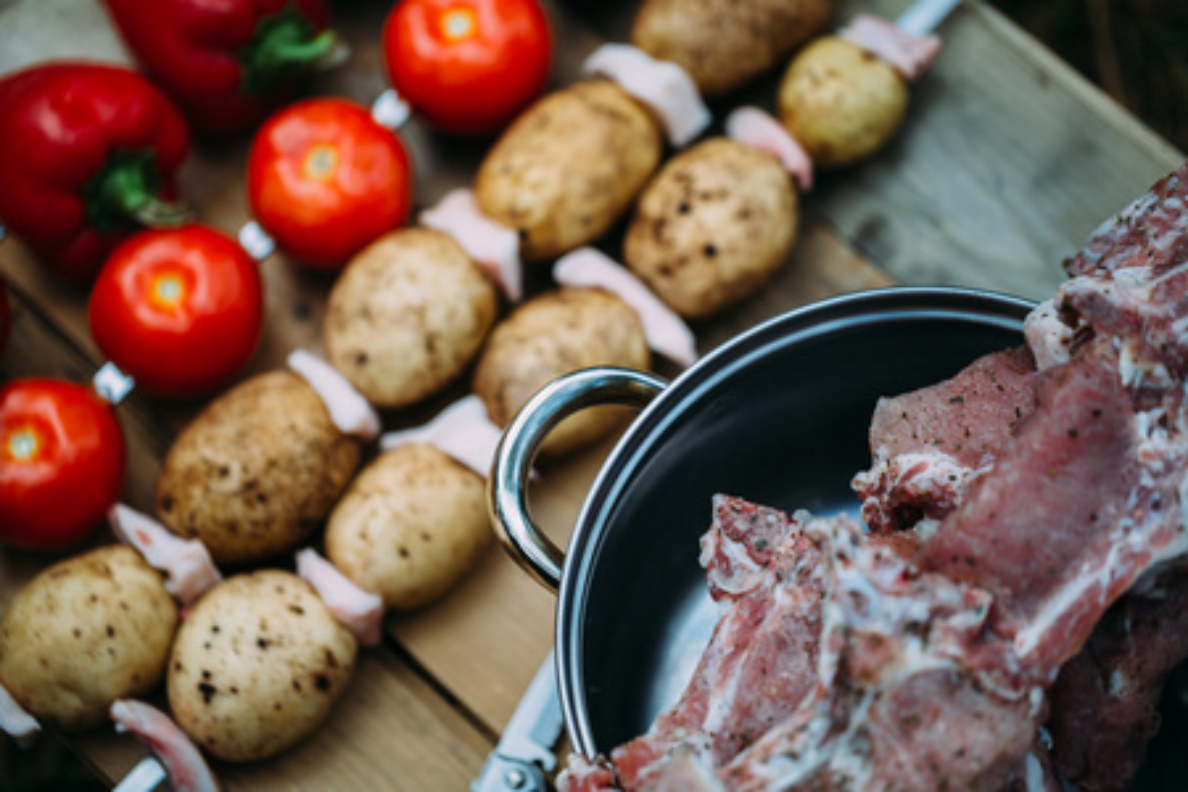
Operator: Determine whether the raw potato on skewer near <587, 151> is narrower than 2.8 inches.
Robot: yes
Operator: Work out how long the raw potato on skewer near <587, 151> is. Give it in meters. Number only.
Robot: 0.080
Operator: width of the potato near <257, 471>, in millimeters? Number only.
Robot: 53
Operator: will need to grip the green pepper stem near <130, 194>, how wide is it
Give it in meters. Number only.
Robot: 0.027
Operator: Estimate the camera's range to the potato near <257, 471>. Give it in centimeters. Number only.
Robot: 51.6
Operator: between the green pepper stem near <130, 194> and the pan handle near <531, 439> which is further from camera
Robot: green pepper stem
